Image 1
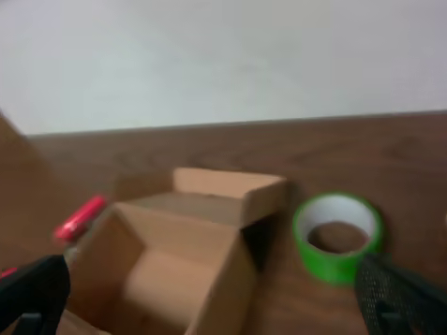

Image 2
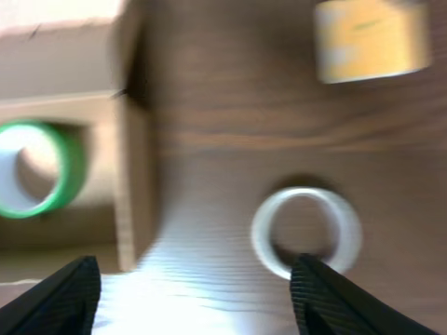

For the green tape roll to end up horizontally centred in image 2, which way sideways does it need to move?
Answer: right
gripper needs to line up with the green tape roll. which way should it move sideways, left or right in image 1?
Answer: right
